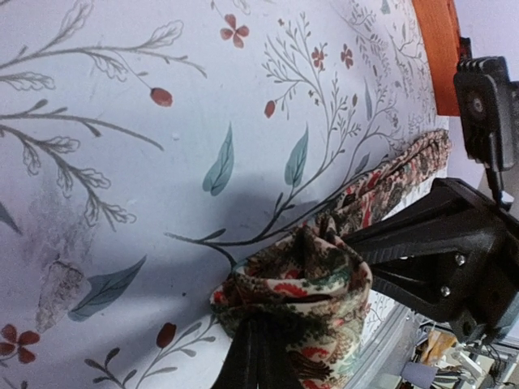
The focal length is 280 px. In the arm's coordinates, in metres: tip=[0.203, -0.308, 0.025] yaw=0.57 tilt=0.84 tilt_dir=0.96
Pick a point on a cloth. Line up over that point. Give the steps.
Cloth: at (319, 326)
Where the gripper would land: (257, 330)
Gap right in the image ≈ 0.005 m
Gap up in the image ≈ 0.010 m
Image right, in the arm's axes = (cos(yaw), sin(yaw)) = (cos(0.57), sin(0.57)) = (0.842, 0.540)
Image up, in the arm's axes = (-sin(yaw), cos(yaw)) = (-0.540, 0.842)
Move = gap right × image right + gap up × image up = 0.005 × (0.842, 0.540) + 0.010 × (-0.540, 0.842) = (-0.001, 0.011) m
Goal = tip + move = (0.203, -0.308) + (-0.001, 0.011) = (0.202, -0.297) m
Length of the move = √((-0.001)² + 0.011²) = 0.011 m
Lined up before the move (within 0.02 m)? 0.011 < 0.02, so yes
